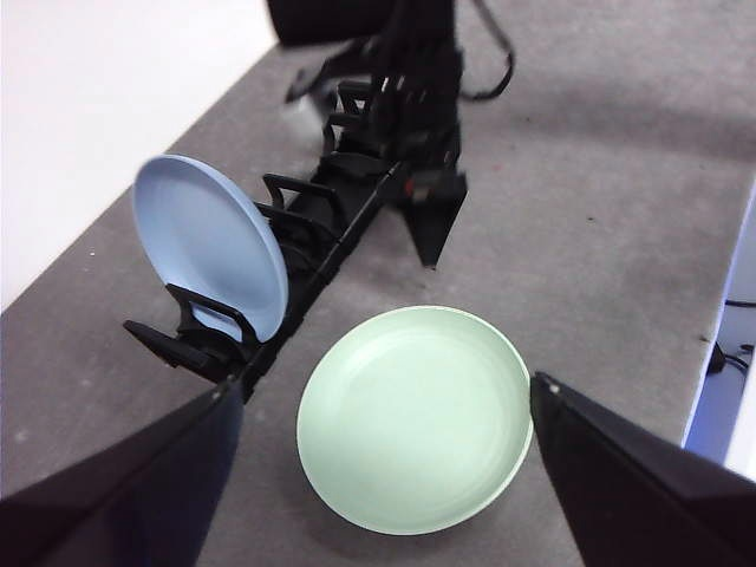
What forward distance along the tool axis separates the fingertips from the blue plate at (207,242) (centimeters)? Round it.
40 cm
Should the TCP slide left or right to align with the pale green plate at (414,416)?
Right
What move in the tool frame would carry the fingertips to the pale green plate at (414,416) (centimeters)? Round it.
Right by 2 cm / down by 20 cm / forward by 28 cm
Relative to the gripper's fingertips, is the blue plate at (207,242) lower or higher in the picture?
Higher
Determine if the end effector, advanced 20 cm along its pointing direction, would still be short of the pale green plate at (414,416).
Yes
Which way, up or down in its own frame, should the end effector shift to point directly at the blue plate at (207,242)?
Down
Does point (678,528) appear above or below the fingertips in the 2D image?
Below
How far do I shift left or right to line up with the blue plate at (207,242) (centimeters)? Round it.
Left by 18 cm
